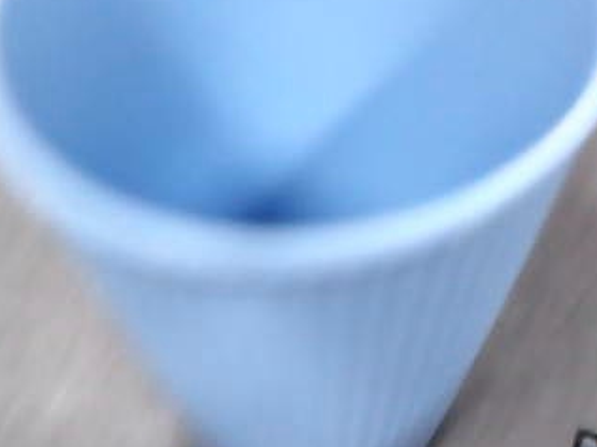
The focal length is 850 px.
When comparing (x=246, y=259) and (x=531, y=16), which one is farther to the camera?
(x=531, y=16)

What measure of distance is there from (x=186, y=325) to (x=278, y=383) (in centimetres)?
1.8

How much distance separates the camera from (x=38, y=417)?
0.192 meters

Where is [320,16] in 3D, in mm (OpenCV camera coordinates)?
(4, -36, 153)

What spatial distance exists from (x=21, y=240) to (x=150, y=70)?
0.327ft

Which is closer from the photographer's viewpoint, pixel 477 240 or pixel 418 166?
pixel 477 240

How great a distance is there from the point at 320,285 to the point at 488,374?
114 mm

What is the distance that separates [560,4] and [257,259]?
0.195 feet

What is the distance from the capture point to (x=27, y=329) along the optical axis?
0.207 meters

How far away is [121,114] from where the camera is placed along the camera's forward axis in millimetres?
138

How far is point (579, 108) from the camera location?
0.096 meters

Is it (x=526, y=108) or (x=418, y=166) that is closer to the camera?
(x=526, y=108)

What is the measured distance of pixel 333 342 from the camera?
10.3cm

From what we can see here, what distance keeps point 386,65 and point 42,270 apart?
0.363 feet

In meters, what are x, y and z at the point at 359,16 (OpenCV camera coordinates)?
(0.011, -0.036, 0.151)

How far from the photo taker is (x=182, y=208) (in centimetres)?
16.5

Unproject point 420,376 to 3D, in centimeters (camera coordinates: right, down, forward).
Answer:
(1.8, 2.3, 12.5)

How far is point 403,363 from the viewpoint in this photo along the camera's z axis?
0.383 ft

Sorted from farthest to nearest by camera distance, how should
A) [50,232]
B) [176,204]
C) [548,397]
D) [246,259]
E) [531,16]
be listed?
[50,232], [548,397], [176,204], [531,16], [246,259]

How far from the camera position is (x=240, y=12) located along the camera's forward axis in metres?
0.150

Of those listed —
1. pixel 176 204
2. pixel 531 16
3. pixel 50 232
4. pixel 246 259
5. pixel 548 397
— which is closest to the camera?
pixel 246 259

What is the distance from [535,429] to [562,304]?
0.034 metres

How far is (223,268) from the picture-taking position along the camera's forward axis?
0.086 m
